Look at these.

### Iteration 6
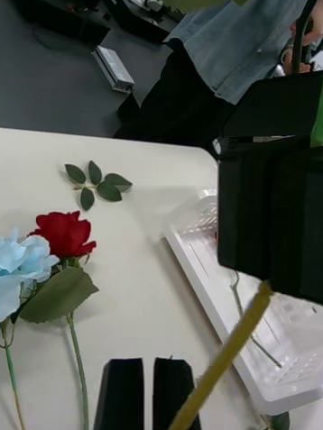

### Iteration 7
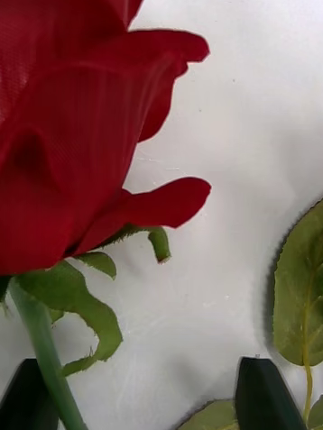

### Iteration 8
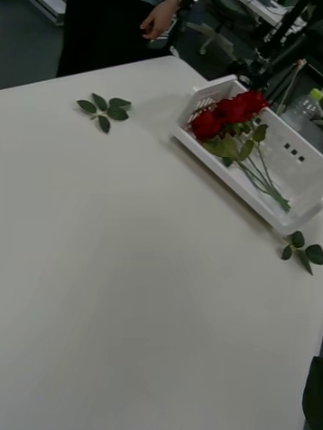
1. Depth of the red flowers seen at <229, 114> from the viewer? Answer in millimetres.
about 810 mm
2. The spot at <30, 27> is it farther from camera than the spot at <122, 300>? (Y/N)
Y
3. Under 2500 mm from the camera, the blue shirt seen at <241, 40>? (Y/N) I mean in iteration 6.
Y
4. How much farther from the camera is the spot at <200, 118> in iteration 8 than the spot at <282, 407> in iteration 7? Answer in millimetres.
730 mm
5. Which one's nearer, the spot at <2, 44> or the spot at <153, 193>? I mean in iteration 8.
the spot at <153, 193>
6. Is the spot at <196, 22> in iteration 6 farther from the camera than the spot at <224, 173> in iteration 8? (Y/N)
Y
